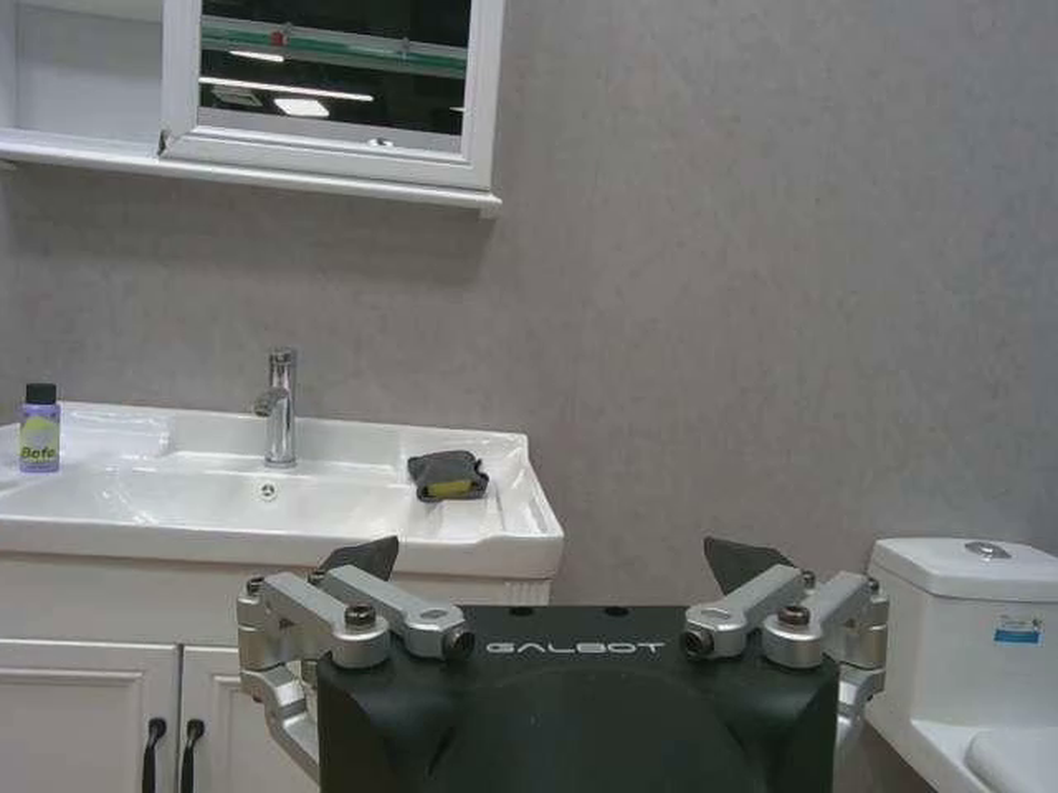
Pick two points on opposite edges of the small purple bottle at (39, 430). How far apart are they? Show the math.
Physical size ≈ 11.9 cm
Edges: (39, 384), (39, 471)
Size in pixels = 471 − 384 = 87 px
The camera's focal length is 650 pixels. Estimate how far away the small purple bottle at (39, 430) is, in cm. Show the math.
Depth = focal length × physical size ÷ size in pixels = 650 × 11.9 ÷ 87 = 88.9 cm
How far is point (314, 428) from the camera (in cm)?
108.1
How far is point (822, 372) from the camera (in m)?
1.181
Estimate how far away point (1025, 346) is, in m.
1.212
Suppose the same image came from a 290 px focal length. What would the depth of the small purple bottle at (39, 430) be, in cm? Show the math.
Depth = focal length × physical size ÷ size in pixels = 290 × 11.9 ÷ 87 = 39.7 cm
